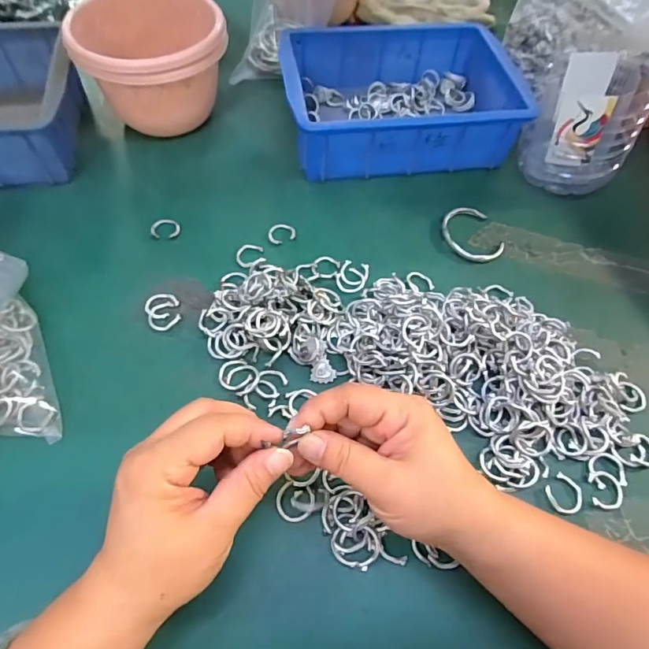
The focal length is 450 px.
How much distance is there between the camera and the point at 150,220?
1.409 ft

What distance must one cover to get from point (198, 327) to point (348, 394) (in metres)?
0.18

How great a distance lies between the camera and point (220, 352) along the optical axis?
356mm

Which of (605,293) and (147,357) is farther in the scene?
(605,293)

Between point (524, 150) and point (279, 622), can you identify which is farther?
point (524, 150)

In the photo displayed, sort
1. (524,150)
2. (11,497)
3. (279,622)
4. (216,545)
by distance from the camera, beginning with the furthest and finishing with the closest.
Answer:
(524,150) > (11,497) > (279,622) > (216,545)

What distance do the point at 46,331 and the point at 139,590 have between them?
0.778 feet

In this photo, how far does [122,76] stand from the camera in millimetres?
418

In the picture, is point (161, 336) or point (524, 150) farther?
point (524, 150)

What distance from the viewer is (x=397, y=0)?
0.66m

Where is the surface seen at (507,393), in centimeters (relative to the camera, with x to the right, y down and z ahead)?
(13.9, 5.2, 34.1)

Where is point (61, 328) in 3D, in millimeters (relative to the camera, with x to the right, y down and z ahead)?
(-212, 3, 360)

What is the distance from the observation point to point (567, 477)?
1.052 feet

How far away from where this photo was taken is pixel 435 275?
0.41m

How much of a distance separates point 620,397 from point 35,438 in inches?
17.38

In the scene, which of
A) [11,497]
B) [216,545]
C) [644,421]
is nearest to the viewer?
[216,545]

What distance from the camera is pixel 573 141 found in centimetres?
43.0

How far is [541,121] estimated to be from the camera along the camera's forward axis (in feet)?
1.54

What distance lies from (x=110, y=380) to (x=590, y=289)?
0.42m

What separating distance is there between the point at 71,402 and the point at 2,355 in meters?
0.06

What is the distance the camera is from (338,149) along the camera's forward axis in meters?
0.44

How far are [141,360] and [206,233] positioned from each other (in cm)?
14.0

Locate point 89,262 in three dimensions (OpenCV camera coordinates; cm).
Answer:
(-21.0, -5.5, 40.0)
